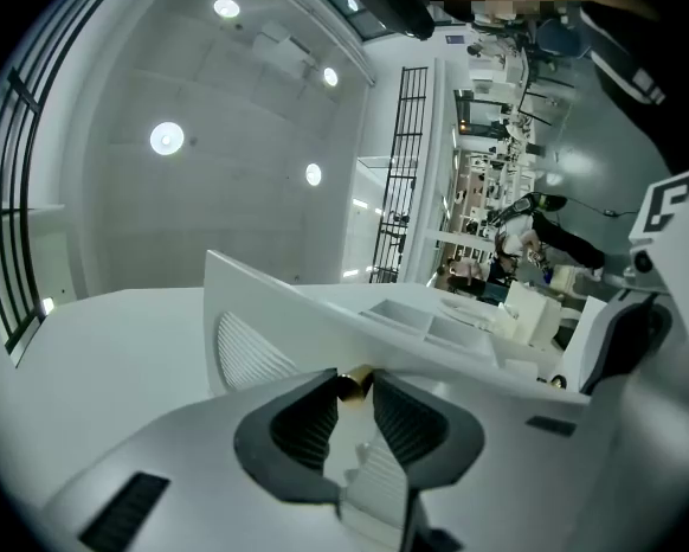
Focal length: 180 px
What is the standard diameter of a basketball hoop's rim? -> 18 inches (about 46 cm)
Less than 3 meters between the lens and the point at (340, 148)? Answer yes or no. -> no
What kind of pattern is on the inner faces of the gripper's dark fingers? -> They have a pattern of parallel ridges.
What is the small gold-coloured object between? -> The tips of the gripper's fingers
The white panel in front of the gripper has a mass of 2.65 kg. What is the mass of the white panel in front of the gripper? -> 2.65 kg
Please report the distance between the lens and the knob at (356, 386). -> around 0.10 meters
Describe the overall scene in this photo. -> A gripper with dark jaws is working close to a white panel in a large, bright indoor workspace. The wide-angle view is turned sideways, with round ceiling lights on the left and people among desks and equipment on the right. Black railings run along parts of the room.
